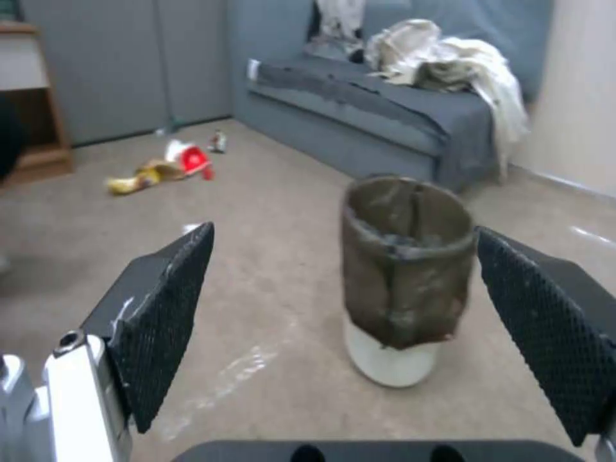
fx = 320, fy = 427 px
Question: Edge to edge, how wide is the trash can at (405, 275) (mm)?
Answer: 213

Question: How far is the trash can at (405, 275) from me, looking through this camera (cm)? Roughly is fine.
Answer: 47

